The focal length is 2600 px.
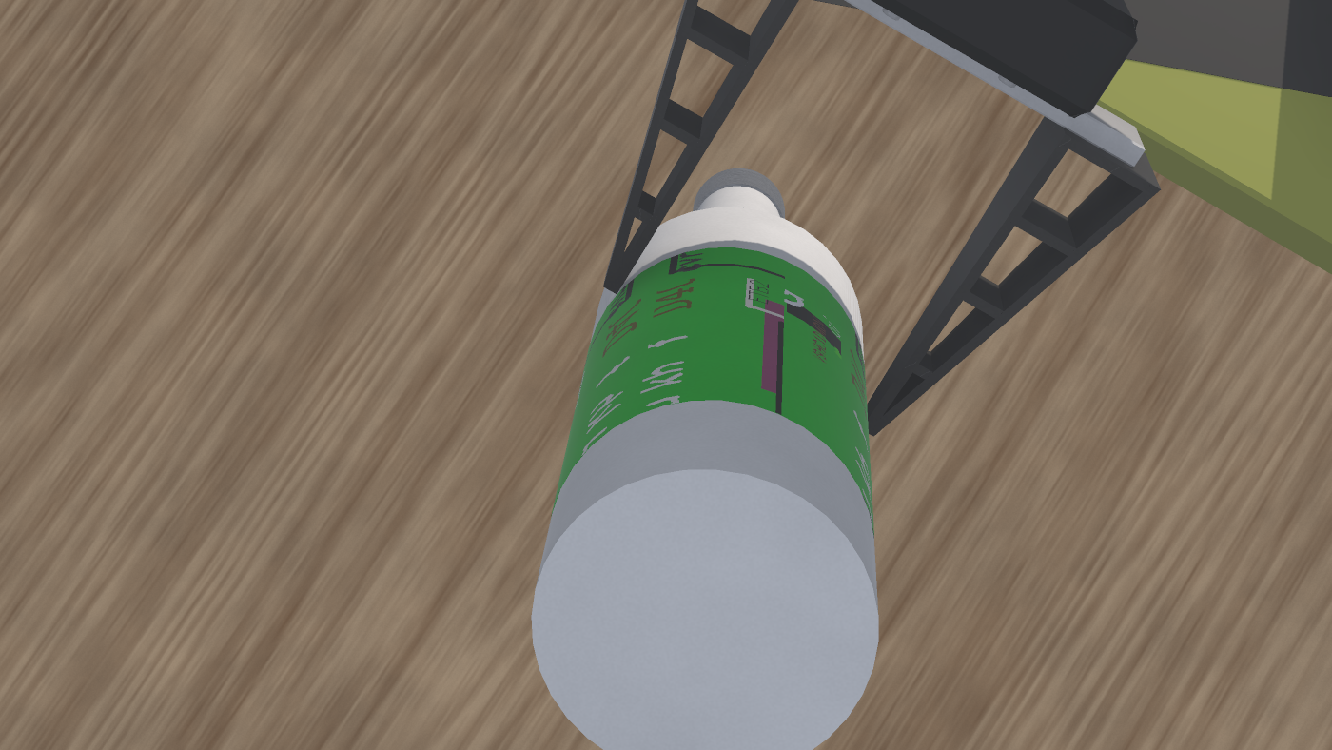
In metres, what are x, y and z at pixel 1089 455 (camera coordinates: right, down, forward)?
(0.260, 0.049, 1.592)

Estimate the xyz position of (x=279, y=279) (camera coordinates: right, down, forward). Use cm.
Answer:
(-24.1, -6.0, 161.9)

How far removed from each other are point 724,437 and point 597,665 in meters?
0.058

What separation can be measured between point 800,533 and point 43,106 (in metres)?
1.186

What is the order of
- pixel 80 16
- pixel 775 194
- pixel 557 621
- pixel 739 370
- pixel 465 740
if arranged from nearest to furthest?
pixel 557 621 → pixel 739 370 → pixel 775 194 → pixel 465 740 → pixel 80 16

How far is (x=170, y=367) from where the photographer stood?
5.264 ft

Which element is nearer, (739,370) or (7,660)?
(739,370)

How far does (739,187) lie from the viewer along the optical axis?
2.711ft

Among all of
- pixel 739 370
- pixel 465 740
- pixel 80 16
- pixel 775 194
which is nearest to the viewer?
pixel 739 370

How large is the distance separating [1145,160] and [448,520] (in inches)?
37.05

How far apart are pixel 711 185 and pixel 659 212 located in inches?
6.05

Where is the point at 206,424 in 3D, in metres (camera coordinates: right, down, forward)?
(-0.282, 0.030, 1.595)

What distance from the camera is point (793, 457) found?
573mm

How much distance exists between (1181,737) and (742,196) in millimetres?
831

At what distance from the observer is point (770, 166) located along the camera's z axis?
1.638 meters

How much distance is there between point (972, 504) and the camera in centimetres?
158.4

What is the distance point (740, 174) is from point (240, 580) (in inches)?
31.85

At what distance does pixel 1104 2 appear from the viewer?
2.104ft

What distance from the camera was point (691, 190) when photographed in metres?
1.634

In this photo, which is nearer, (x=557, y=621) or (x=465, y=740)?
(x=557, y=621)

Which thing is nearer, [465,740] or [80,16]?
[465,740]

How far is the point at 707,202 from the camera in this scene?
822mm

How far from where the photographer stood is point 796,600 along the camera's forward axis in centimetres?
56.4
